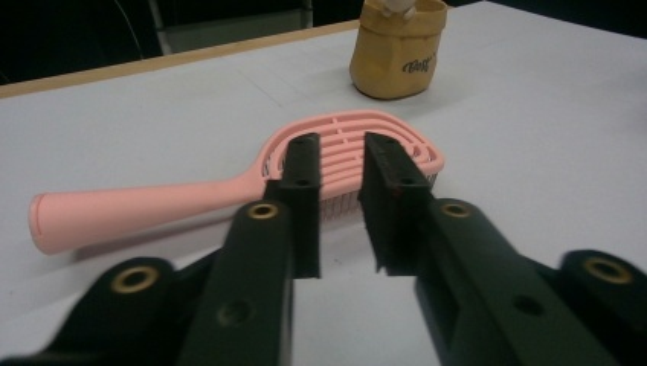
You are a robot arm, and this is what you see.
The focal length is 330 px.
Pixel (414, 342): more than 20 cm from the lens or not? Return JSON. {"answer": false}
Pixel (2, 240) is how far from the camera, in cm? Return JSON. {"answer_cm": 18.6}
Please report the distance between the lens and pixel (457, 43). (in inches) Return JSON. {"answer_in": 17.9}
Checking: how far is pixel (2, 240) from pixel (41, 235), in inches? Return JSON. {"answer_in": 2.6}
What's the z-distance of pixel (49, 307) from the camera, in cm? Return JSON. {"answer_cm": 15.6}
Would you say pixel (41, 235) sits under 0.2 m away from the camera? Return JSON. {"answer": true}
